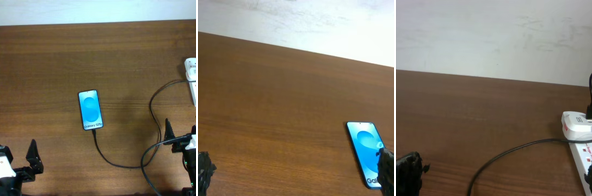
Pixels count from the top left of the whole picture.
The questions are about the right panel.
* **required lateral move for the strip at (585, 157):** right
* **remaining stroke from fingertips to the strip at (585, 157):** 6.2 in
